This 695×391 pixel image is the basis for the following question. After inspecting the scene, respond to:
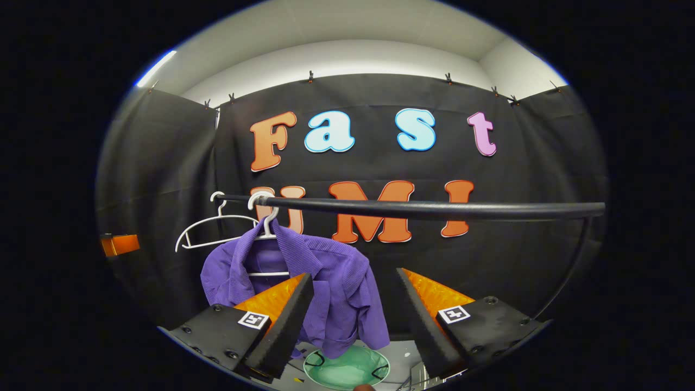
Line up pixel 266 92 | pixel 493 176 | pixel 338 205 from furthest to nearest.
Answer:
pixel 266 92 > pixel 493 176 > pixel 338 205

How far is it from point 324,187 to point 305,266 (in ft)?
1.667

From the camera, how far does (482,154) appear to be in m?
0.650

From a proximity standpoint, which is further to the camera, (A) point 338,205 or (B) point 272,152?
(B) point 272,152

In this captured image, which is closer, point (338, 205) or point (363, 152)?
point (338, 205)

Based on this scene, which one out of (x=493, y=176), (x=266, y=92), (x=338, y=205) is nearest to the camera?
(x=338, y=205)

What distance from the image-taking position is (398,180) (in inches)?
28.28

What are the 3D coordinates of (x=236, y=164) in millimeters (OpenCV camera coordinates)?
(-662, -237, 851)

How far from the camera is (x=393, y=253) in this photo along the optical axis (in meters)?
0.766

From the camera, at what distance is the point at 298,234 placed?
0.325 metres

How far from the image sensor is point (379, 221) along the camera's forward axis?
75.7 cm

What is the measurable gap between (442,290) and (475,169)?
0.818m

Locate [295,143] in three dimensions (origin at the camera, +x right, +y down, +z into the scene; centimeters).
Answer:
(-26.6, -31.6, 79.4)

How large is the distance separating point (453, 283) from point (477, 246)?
0.262 meters

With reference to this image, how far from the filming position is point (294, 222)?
82.5 centimetres

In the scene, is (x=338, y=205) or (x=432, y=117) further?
(x=432, y=117)

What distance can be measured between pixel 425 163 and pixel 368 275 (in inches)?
23.15

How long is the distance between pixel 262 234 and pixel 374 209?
0.264m

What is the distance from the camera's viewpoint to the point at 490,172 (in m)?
0.646

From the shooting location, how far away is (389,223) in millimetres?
753

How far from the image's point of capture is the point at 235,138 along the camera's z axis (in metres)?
0.840

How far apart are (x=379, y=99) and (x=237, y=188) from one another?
3.108 ft

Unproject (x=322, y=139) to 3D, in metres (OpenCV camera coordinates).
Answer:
(-0.122, -0.320, 0.770)
